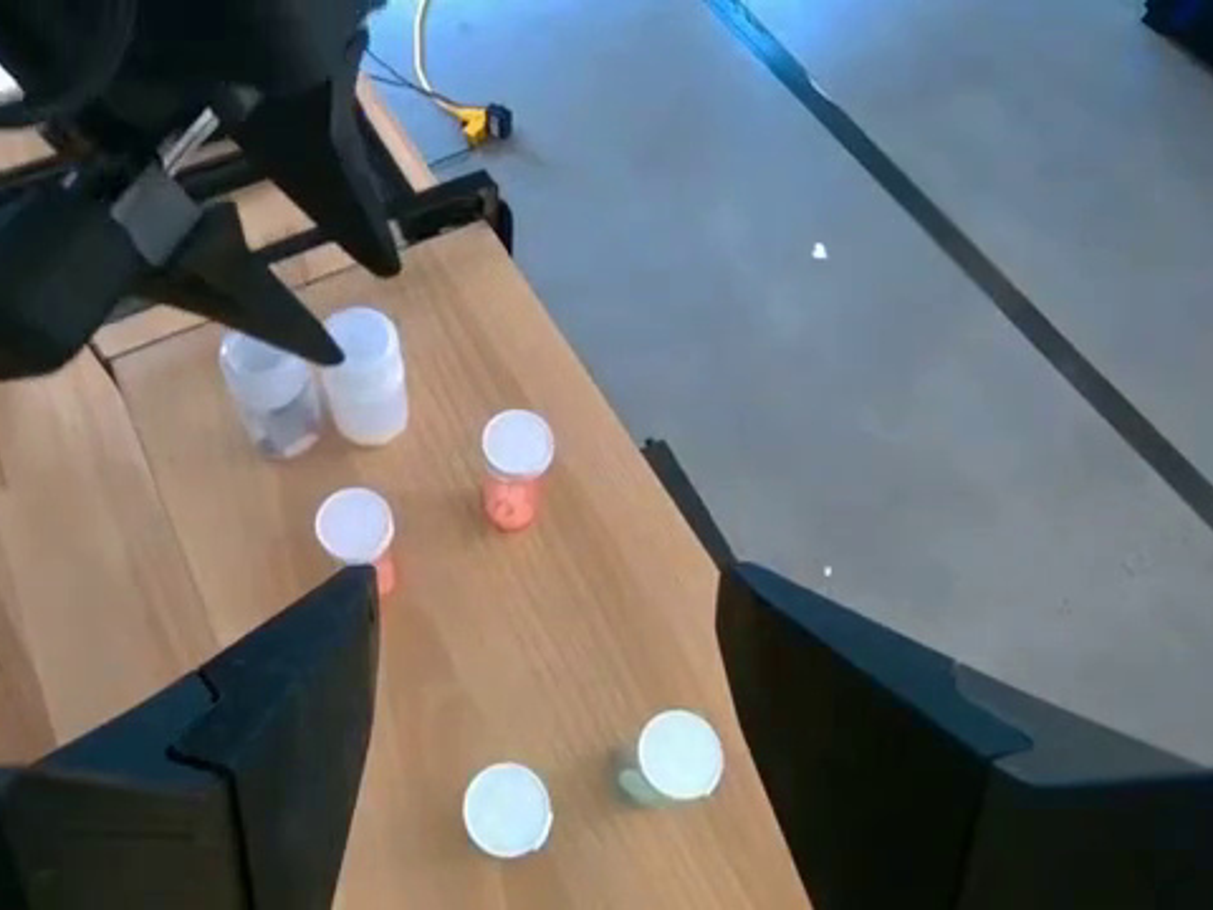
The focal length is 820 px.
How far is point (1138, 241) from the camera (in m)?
1.76
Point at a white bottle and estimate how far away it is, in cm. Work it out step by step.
Position in the image: (362, 382)
Edges: (322, 381), (402, 372)
Apparent size = √((402 − 322)² + (381 − 372)²) = 81 px
Real size ≈ 3.3 cm
Depth = focal length × real size / apparent size = 820 × 3.3 / 81 = 33.4 cm
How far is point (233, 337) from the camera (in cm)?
31.6
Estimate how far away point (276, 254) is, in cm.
41.5
